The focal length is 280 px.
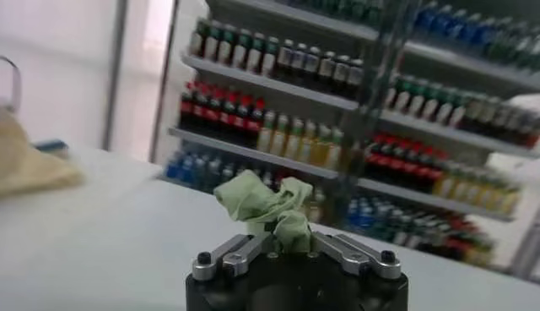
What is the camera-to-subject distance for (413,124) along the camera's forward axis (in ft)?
4.515

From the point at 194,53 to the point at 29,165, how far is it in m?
1.023

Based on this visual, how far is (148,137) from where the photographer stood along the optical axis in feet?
6.986

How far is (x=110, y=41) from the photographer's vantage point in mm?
1887

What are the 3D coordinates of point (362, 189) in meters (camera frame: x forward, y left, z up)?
(1.691, -0.556, -0.201)

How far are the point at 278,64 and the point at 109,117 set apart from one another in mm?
1408

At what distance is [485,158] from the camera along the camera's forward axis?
1755 mm

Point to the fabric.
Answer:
(272, 211)

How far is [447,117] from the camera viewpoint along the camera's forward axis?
140.8cm

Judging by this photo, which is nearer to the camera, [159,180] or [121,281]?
[121,281]

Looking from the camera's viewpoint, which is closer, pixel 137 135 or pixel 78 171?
pixel 78 171

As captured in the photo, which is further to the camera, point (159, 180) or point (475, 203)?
point (475, 203)

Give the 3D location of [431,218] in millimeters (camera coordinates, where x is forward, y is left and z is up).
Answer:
(1572, -915, -352)

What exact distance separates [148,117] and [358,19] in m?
1.588

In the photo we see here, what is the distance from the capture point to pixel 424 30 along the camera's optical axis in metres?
1.359

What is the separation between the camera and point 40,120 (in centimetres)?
192.2

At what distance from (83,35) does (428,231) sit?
245.3 centimetres

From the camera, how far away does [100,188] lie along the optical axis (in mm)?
536
